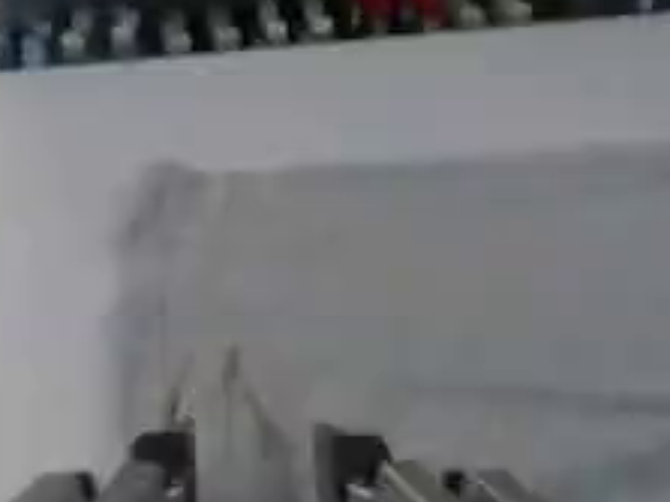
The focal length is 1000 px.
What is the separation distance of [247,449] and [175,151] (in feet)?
0.866

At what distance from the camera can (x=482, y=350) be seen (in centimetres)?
36.9

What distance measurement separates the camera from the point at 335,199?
1.554 feet

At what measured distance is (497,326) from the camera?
384 mm

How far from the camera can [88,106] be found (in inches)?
24.08

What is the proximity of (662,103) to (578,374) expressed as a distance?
28.3 cm

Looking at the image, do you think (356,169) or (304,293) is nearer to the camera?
(304,293)

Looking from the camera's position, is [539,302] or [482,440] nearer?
[482,440]

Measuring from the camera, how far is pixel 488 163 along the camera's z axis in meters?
0.511

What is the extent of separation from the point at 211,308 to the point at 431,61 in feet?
1.044

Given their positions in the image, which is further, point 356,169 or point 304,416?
point 356,169

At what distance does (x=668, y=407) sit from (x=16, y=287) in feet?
0.862

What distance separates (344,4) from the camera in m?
1.524

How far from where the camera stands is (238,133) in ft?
1.855

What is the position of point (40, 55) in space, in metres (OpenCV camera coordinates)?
(-0.436, -0.289, 1.414)

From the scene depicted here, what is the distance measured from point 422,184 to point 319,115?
11.9 centimetres

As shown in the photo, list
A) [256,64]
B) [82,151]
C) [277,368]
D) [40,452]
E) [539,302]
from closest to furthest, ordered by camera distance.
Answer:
1. [40,452]
2. [277,368]
3. [539,302]
4. [82,151]
5. [256,64]

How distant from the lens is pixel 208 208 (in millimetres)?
470

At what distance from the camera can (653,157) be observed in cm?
50.7

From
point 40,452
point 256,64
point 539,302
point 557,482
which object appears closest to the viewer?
point 557,482

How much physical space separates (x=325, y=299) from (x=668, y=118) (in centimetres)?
26.0

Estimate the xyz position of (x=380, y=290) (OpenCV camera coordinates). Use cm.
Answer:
(1.7, 1.6, 41.0)

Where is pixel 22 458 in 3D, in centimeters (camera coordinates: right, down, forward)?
(-10.5, 7.0, 32.6)
